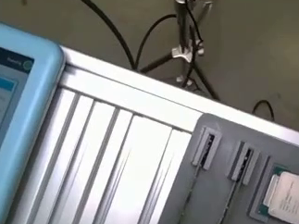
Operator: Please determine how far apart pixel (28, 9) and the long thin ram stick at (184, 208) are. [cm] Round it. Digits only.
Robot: 112
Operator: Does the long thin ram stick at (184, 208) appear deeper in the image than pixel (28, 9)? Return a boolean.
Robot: false
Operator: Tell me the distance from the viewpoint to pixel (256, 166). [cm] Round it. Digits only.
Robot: 32
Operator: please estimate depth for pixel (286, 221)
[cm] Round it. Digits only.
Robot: 31
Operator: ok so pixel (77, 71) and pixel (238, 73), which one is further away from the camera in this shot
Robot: pixel (238, 73)
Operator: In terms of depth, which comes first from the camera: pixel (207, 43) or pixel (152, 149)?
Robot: pixel (152, 149)
